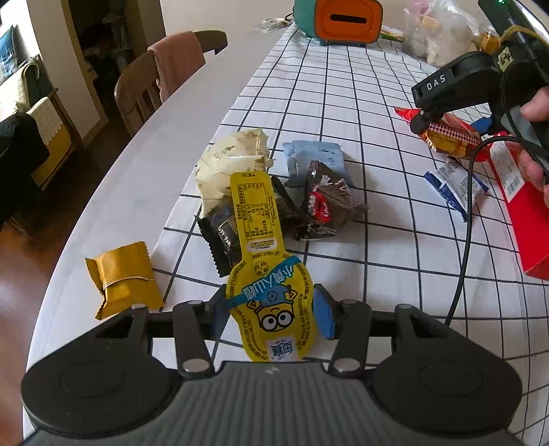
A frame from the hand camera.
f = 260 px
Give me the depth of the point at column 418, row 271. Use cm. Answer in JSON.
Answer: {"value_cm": 18.0}
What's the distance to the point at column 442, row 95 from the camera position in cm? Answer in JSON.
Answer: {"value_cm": 15.6}
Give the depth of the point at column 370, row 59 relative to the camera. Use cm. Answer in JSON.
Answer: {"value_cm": 44.9}
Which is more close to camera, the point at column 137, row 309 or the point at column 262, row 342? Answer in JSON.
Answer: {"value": "point at column 137, row 309"}
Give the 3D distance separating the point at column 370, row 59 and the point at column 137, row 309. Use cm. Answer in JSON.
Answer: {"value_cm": 60.9}
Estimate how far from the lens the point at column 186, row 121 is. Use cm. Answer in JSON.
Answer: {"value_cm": 30.3}
